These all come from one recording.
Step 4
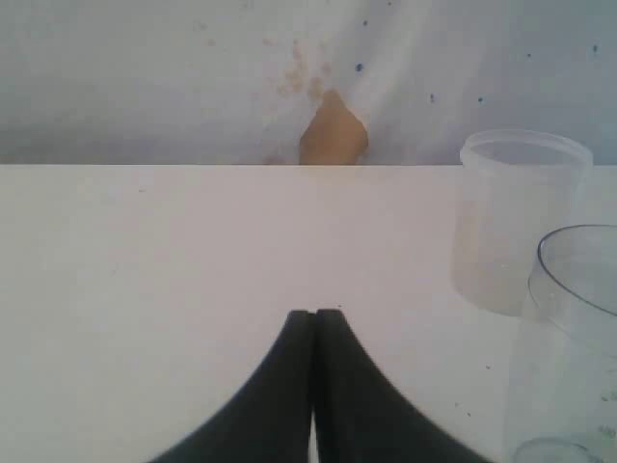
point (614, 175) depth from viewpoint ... 0.651 metres
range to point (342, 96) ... 0.665 metres
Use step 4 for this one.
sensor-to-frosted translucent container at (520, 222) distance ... 0.374 metres
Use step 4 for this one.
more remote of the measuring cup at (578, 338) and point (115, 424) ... point (115, 424)
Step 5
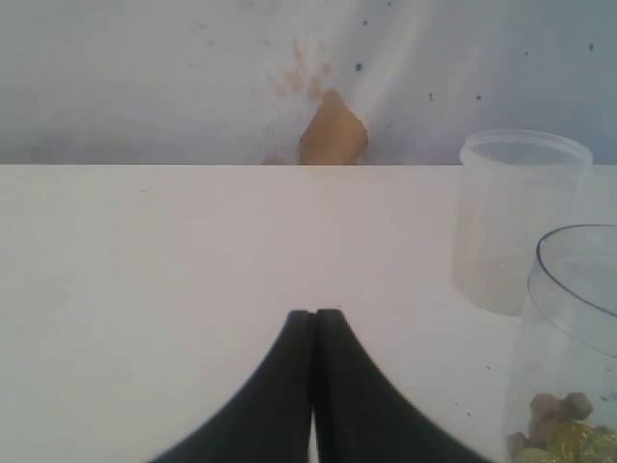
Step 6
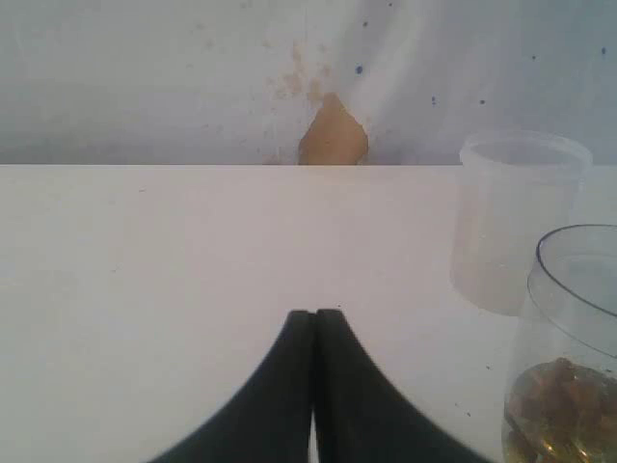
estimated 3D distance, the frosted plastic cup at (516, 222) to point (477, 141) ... 0.079 metres
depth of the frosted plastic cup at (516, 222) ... 0.378 metres
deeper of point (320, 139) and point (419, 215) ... point (320, 139)
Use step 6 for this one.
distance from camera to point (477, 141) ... 0.411 metres
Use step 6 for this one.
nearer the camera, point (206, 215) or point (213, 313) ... point (213, 313)
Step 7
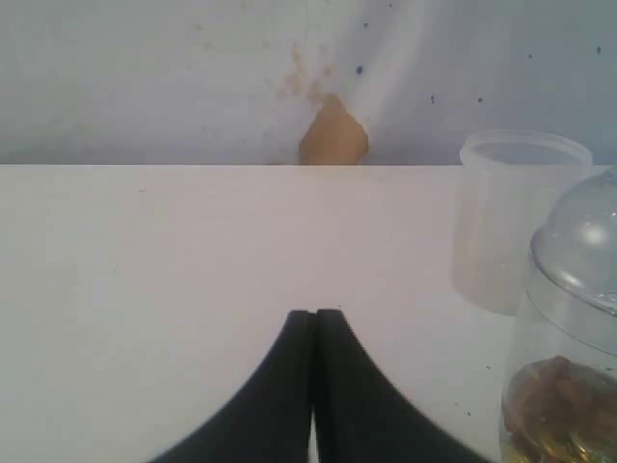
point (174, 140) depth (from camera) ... 0.740 metres
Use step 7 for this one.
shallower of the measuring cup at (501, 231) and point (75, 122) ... the measuring cup at (501, 231)
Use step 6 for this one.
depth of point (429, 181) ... 0.649 metres
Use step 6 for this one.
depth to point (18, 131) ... 0.707 metres
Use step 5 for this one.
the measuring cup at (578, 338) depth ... 0.230 metres
